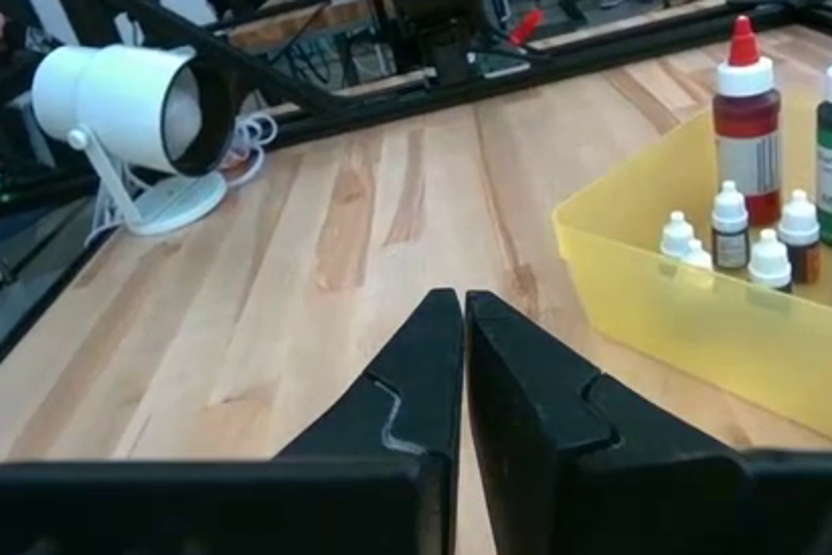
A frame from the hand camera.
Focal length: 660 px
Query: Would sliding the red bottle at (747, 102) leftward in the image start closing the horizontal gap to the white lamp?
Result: Yes.
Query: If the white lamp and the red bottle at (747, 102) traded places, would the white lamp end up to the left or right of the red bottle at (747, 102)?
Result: Right.
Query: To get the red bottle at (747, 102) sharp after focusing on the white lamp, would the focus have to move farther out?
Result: No.
